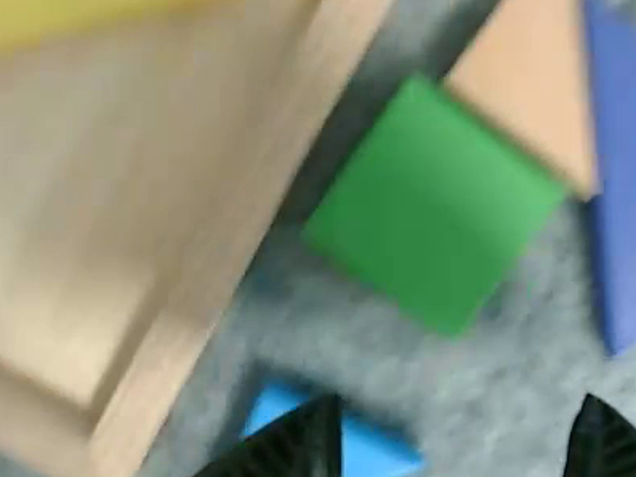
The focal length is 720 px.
**Question:** Could you tell me how far apart the green square at (430, 204) and pixel (60, 84) really are? Tell me briefly.
**Answer:** Around 7.2cm, point to point.

**Question:** The green square at (430, 204) — depth? Tell me briefly.
**Answer:** 13.2cm, roughly.

**Question:** What's the depth of pixel (0, 124) in this frame? Tell me briefly.
**Answer:** Roughly 14.4cm.

